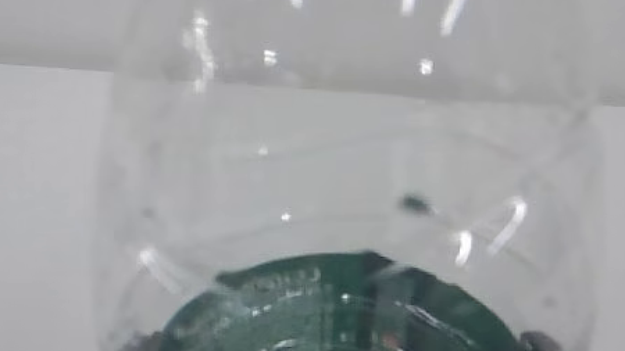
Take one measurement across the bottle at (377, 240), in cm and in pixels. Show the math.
Physical size: about 18.8 cm
Opposite edges: (96, 240), (592, 240)
Size in the image = 592 - 96 = 496 px
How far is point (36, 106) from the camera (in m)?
0.323
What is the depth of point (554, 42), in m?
0.356
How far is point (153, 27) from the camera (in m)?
0.356
